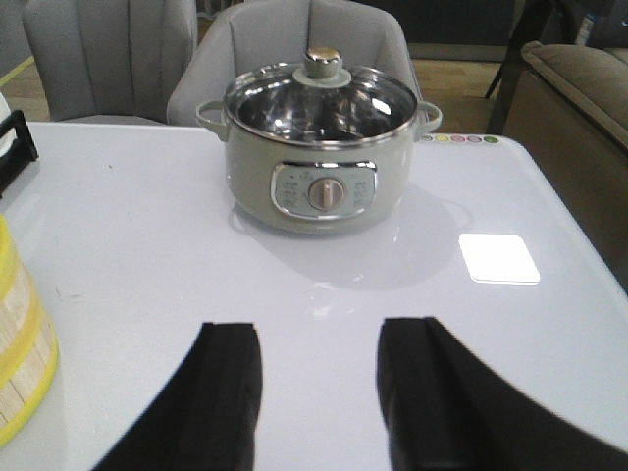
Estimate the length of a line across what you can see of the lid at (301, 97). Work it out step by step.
True size ≈ 23.7 cm
Edge pixels: (225, 97), (415, 97)
Apparent size = 415 - 225 = 190 px
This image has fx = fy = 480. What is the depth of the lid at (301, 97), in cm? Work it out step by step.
Depth = focal length · true size / apparent size = 480 · 23.7 / 190 = 59.9 cm
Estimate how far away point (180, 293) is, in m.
0.53
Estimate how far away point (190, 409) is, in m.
0.08
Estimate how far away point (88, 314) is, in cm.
50.3
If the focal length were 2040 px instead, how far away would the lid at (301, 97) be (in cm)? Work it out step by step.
Depth = focal length · true size / apparent size = 2040 · 23.7 / 190 = 254.5 cm
